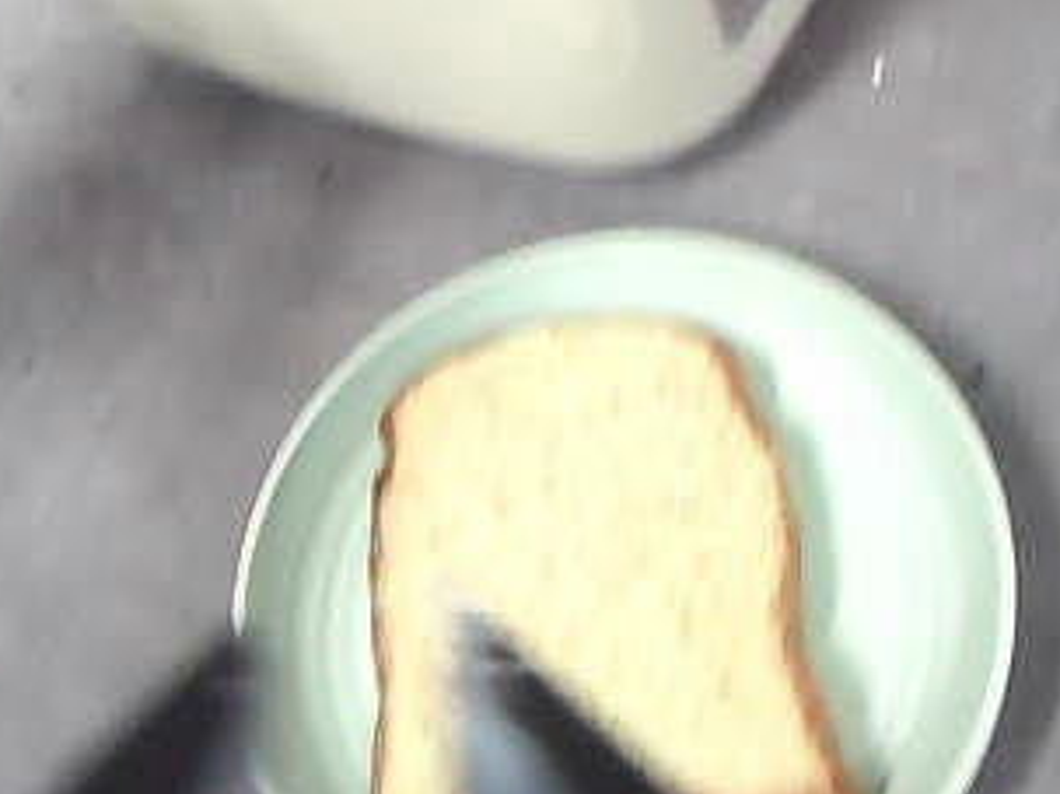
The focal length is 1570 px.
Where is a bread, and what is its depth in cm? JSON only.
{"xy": [585, 494], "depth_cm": 41.7}
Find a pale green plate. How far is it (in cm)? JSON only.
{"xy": [893, 487], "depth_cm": 40.1}
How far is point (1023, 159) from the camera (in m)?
0.435
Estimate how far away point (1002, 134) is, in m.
0.441
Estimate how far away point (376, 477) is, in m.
0.445
